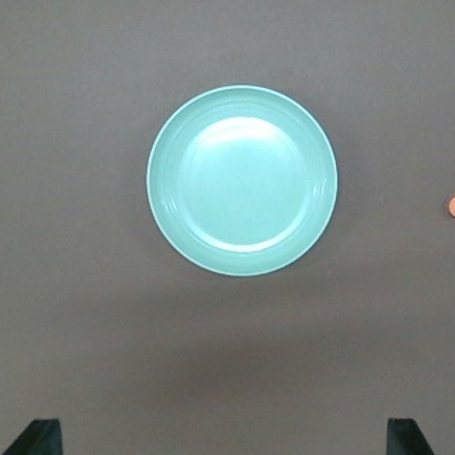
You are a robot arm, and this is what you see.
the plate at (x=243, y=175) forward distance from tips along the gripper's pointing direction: 17.0 in.
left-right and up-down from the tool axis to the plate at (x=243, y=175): Left by 0.4 in, then up by 3.0 in.
